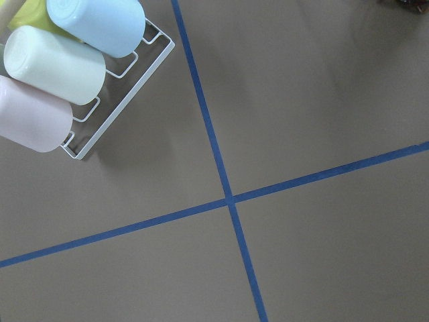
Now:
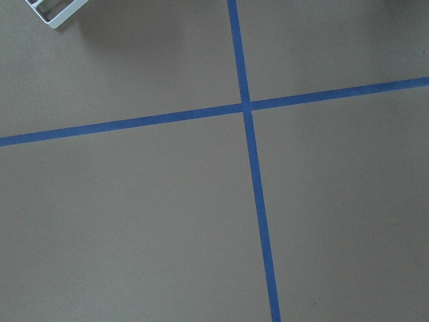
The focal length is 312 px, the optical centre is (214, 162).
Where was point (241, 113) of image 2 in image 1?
[226, 207]
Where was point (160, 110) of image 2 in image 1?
[162, 212]
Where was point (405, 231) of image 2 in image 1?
[396, 302]
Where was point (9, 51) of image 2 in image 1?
[52, 180]
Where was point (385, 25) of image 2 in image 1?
[341, 113]
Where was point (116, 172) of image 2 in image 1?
[134, 267]
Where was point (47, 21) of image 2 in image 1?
[75, 155]
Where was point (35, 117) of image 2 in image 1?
[73, 228]
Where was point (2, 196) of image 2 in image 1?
[54, 292]
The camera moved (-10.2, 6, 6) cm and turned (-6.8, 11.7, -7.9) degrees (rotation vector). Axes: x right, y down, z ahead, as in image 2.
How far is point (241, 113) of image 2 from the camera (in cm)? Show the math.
In image 1: (226, 207)
Lens distortion: small
With the camera's turn undone = (226, 207) rotated by (6.8, -11.7, 7.9) degrees = (158, 167)
Shift in x = 158 - 241 = -83 px
Pixels from centre = 158 - 214 = -56 px
Depth = (focal length * move right - pixels from centre * move ahead) / shift = (312 * (-10.2) - (-56) * 6) / (-83) = (-3182.4 - (-336)) / (-83) = -2846.4 / (-83) = 34.3 cm
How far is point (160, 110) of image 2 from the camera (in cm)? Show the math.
In image 1: (162, 212)
Lens distortion: small
With the camera's turn undone = (162, 212) rotated by (6.8, -11.7, 7.9) degrees = (90, 164)
Shift in x = 90 - 160 = -70 px
Pixels from centre = 90 - 214 = -124 px
Depth = (focal length * move right - pixels from centre * move ahead) / shift = (312 * (-10.2) - (-124) * 6) / (-70) = (-3182.4 - (-744)) / (-70) = -2438.4 / (-70) = 34.8 cm
